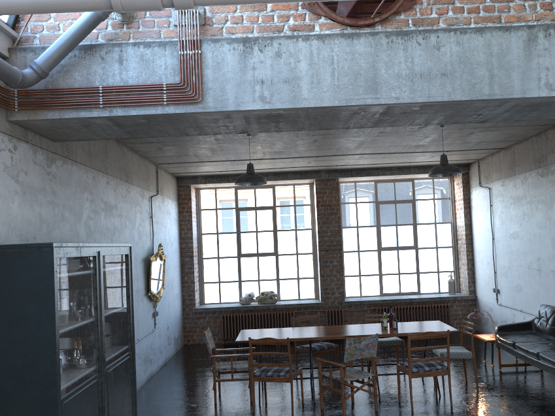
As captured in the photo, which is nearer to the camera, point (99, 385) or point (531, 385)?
point (99, 385)

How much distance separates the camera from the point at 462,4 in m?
5.40

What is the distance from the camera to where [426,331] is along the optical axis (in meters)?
8.03

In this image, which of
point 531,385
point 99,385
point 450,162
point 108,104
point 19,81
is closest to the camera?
point 19,81

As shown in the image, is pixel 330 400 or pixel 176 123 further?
pixel 330 400

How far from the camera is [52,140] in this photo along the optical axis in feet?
20.6

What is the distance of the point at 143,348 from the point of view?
31.8ft

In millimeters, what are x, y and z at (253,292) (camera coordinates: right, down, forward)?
(-567, 2036, 13966)

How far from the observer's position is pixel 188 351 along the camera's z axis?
12.5 meters

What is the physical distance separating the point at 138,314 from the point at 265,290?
16.8ft

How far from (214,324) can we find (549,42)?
9979mm

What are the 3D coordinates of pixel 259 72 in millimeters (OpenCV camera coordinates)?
(-165, -1224, 5275)

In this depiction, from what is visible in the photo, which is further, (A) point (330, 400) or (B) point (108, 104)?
(A) point (330, 400)

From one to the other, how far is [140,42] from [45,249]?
203 cm

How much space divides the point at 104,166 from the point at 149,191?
2644 millimetres

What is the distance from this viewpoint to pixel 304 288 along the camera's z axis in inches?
559

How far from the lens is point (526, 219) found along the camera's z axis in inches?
408

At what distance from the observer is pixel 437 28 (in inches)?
212

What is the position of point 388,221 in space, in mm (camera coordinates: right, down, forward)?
(2748, 340, 14281)

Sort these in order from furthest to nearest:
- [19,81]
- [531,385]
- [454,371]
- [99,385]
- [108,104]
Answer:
1. [454,371]
2. [531,385]
3. [99,385]
4. [108,104]
5. [19,81]

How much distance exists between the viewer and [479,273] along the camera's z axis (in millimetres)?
13036

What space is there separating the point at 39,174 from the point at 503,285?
9.19 meters

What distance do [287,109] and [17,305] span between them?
2811 millimetres
